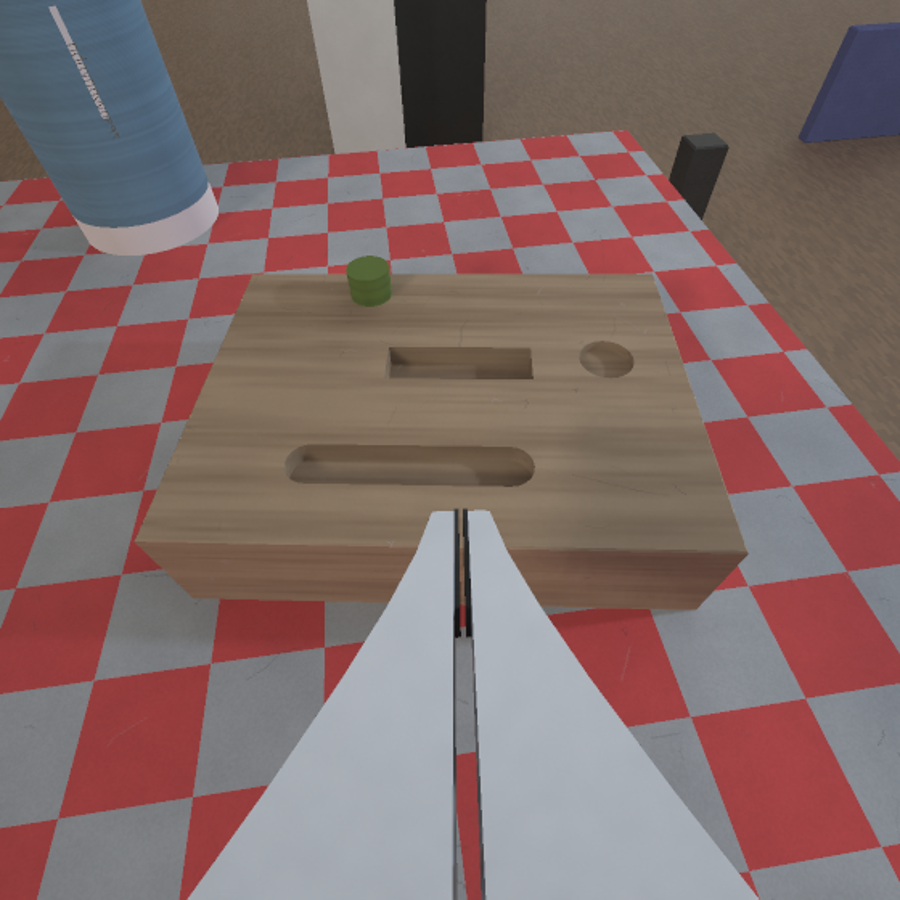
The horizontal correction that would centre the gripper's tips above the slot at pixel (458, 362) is 76 millimetres.
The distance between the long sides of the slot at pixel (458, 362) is 14 millimetres.
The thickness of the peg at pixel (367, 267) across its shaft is 14 millimetres.
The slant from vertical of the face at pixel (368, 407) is 90°.
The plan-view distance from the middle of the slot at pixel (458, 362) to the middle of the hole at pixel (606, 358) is 45 millimetres.
